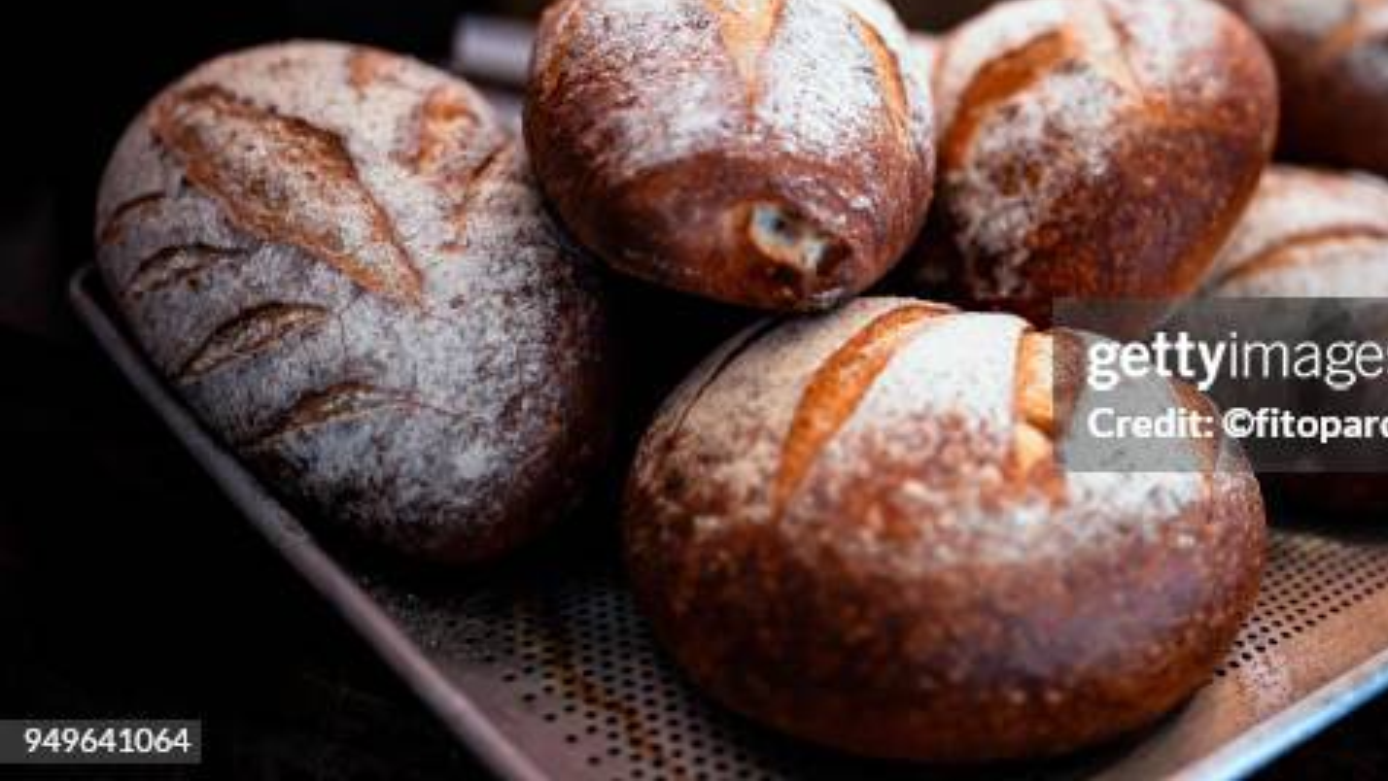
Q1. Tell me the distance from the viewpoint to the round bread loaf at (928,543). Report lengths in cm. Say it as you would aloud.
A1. seventy-eight centimetres

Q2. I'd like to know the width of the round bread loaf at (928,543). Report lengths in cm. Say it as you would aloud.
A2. twenty centimetres

